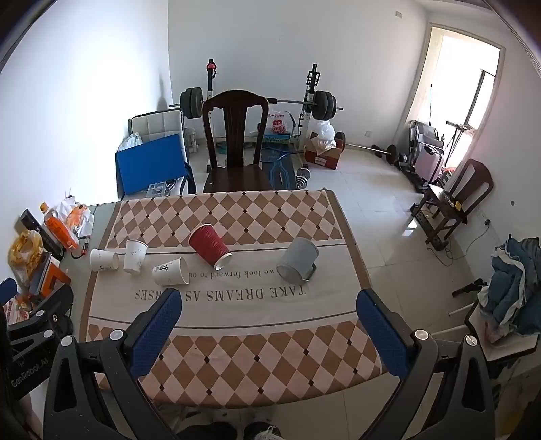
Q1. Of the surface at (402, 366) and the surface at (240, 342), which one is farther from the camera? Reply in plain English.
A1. the surface at (240, 342)

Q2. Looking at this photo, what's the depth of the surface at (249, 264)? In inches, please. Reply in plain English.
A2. I'd estimate 23.5 inches.

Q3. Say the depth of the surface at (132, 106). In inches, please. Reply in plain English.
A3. That's 41.8 inches.

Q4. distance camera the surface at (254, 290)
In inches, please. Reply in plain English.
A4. About 21.7 inches.

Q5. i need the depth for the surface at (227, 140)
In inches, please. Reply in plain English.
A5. I'd say 50.7 inches.

